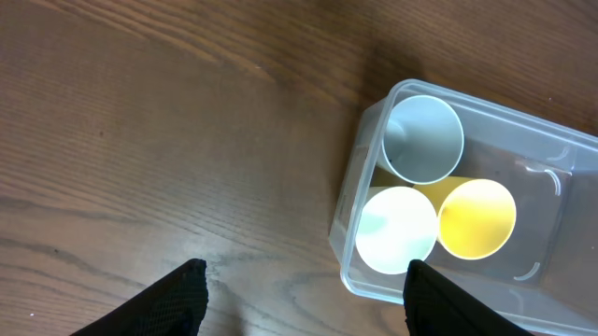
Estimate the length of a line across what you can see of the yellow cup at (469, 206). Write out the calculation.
Physical size ~ 7.7 cm
Opposite edges: (456, 177), (491, 254)
Size in the image = sqrt((491 - 456)**2 + (254 - 177)**2) = 85 px
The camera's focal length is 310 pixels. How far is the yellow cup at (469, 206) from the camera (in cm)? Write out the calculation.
Depth = focal length * physical size / size in the image = 310 * 7.7 / 85 = 28.1 cm
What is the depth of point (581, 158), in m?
0.342
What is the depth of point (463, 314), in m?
0.062
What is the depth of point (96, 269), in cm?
31.2
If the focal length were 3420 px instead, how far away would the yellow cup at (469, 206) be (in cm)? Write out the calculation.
Depth = focal length * physical size / size in the image = 3420 * 7.7 / 85 = 309.8 cm
